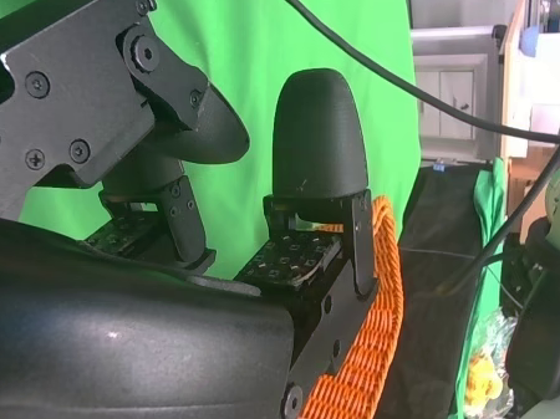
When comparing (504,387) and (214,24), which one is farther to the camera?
(504,387)

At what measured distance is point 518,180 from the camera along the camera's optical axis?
2317mm

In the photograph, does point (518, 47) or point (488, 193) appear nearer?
point (488, 193)

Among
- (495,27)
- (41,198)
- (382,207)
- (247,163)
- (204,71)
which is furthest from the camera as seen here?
(495,27)

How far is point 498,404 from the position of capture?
43.64 inches

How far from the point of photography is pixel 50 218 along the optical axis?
0.762ft

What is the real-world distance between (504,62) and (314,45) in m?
1.874

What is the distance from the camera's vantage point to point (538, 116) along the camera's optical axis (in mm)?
2401

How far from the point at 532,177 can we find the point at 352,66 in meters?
2.094

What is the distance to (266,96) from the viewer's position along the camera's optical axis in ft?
1.272

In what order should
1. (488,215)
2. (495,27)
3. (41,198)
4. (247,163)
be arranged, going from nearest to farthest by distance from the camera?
(41,198), (247,163), (488,215), (495,27)

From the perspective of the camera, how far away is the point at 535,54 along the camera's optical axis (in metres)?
2.253

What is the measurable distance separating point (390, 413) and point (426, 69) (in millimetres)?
1789

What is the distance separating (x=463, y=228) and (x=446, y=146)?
1275 mm

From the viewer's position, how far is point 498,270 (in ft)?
4.295

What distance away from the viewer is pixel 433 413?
930 mm

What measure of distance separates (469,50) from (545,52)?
0.444m

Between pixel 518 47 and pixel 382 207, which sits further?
pixel 518 47

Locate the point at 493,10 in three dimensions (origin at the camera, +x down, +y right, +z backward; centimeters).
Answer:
(-97.2, 104.0, -228.7)

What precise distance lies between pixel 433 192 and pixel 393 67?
0.743 meters

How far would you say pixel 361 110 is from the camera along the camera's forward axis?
0.581 m

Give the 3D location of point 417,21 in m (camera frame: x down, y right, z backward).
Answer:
(-0.982, 0.717, -2.473)

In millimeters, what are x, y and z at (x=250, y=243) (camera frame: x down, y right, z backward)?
(26, -23, -384)
